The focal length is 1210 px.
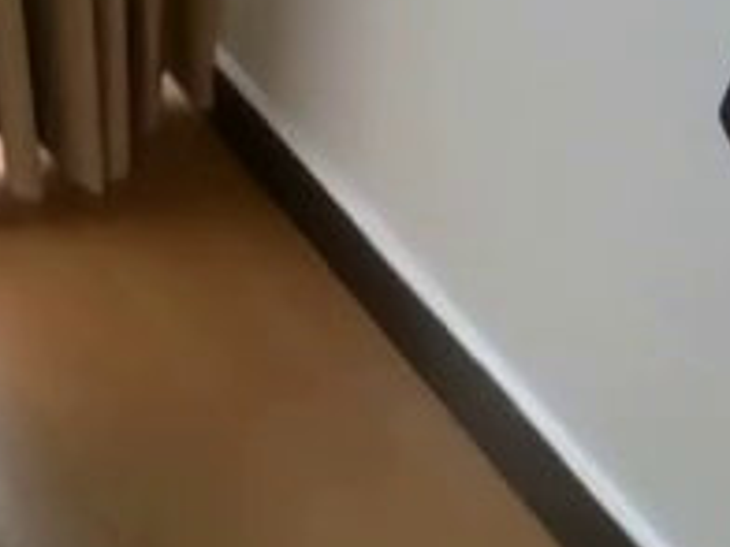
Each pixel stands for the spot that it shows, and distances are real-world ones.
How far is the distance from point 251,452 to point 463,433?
0.579 ft

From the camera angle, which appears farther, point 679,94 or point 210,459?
point 210,459

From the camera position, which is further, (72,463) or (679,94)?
(72,463)

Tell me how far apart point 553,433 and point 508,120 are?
0.248 metres

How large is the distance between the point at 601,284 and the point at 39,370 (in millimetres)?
474

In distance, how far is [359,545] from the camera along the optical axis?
0.961 m

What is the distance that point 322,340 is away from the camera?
3.528ft

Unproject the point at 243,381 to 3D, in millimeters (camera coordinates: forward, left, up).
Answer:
(1036, 105, -90)

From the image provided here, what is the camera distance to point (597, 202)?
2.594 feet

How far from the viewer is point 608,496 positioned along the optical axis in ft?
2.984

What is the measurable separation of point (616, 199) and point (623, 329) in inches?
3.86

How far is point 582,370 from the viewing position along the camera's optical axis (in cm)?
88.7

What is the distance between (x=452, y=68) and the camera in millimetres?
848

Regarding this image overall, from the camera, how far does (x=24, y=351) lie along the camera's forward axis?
1019 mm

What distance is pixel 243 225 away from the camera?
44.80 inches

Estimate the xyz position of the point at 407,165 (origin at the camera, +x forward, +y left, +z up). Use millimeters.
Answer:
(948, -30, 85)

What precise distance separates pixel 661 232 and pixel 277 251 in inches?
17.63

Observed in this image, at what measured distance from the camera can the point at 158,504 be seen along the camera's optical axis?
958 millimetres

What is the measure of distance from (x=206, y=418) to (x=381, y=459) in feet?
0.478

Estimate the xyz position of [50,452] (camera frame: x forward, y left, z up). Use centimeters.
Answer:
(96.9, 25.5, -14.4)
